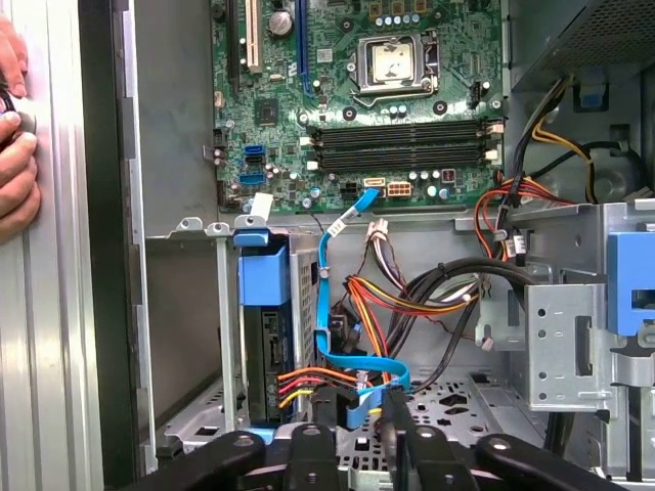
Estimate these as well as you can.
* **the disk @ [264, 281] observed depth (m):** 0.22
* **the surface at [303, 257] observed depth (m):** 0.24
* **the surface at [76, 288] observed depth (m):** 0.41
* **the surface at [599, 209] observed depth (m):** 0.19
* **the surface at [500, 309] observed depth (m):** 0.29
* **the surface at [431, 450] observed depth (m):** 0.10
